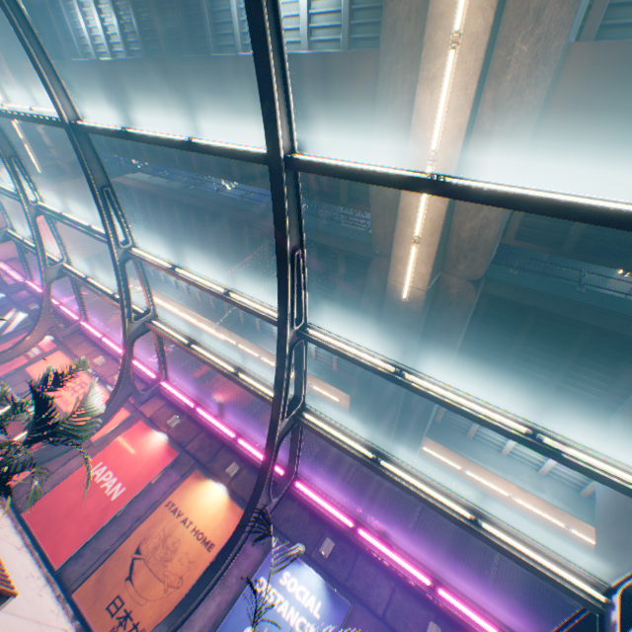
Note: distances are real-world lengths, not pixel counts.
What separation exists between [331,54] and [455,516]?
44.2 feet

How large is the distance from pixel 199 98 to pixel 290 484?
16.6 m

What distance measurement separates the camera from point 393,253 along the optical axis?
1112cm

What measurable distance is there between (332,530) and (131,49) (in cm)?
2496

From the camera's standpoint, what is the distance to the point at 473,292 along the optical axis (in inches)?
461

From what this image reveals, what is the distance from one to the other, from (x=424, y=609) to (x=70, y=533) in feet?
35.6

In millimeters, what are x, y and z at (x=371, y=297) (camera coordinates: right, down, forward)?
(2499, -818, 14156)

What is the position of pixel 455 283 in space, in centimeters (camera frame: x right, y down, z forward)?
(530, -122, 1198)

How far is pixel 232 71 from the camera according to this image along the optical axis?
41.7ft

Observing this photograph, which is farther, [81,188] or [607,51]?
[81,188]

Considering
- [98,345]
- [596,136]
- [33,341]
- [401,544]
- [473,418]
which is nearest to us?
[473,418]

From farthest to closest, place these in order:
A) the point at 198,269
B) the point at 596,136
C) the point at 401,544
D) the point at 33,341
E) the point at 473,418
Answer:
the point at 198,269 > the point at 33,341 > the point at 401,544 > the point at 596,136 > the point at 473,418

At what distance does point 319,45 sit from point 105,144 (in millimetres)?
20357

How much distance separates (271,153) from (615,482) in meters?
7.01

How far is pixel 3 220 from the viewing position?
2367cm

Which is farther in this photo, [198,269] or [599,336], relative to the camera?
[198,269]

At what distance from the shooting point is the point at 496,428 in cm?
530

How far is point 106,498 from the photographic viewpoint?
10828 mm

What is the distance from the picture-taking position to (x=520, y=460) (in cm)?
1647

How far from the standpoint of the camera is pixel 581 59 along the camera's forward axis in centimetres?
729

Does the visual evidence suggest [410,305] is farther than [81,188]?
No

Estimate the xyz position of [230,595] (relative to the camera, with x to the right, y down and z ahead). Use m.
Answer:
(-2.41, 7.89, 8.91)

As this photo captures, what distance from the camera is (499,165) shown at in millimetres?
8539
